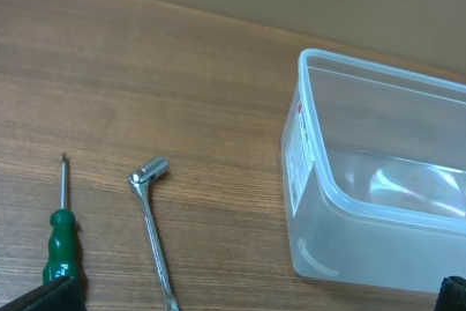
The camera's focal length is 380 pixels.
how much distance between gripper fingers and the screwdriver
(in cm) Just the number.
Answer:
17.6
would 40 centimetres of forward travel leave the gripper short of the metal wrench
Yes or no?
Answer:
no
How far to the side of the end effector does the metal wrench lie in cm?
Answer:
left 8.8
